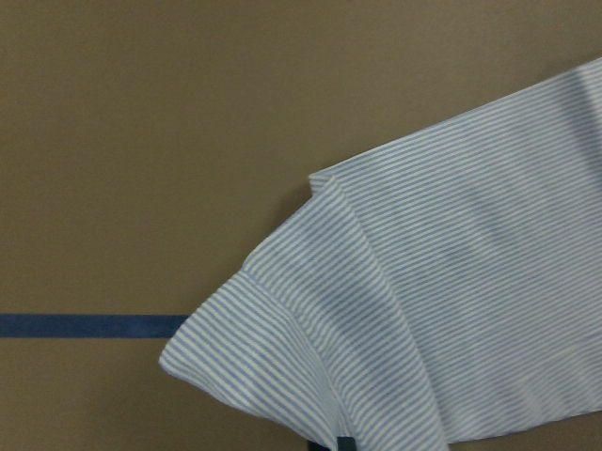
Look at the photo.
<question>Depth reading at the spot at (65, 426) in mm? Digits only.</question>
<answer>180</answer>
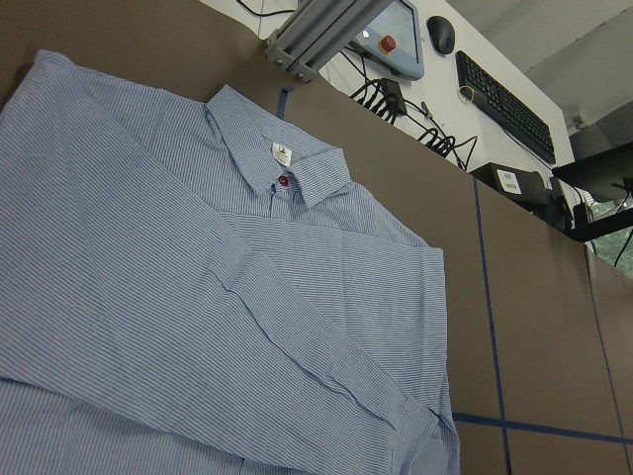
<question>Depth reading at the spot at (288, 187) in mm? Digits only.</question>
<answer>506</answer>
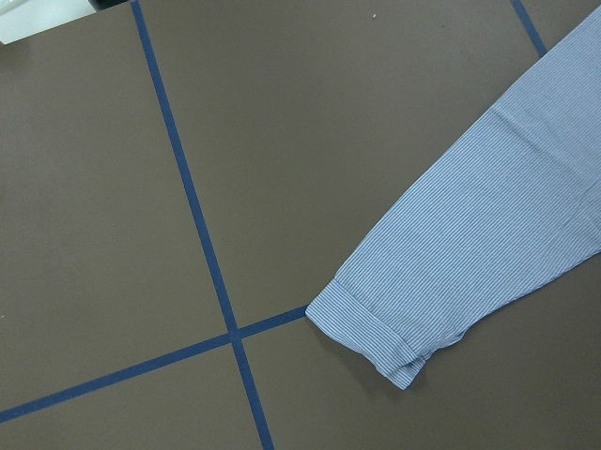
<question>Depth reading at the spot at (423, 104) in mm? Digits only.</question>
<answer>462</answer>
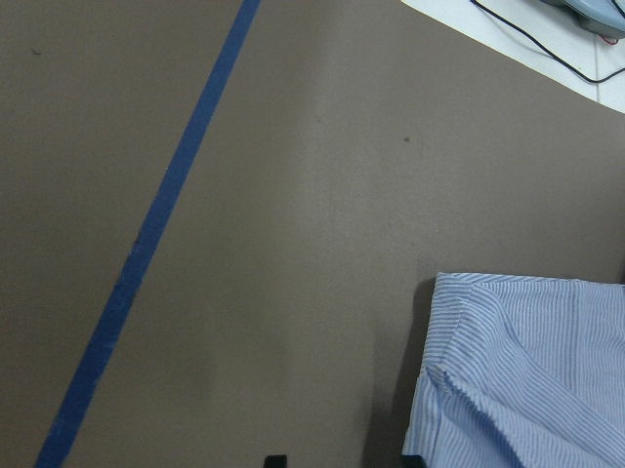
<question>Depth reading at the spot at (455, 315) in mm? Digits only.</question>
<answer>243</answer>
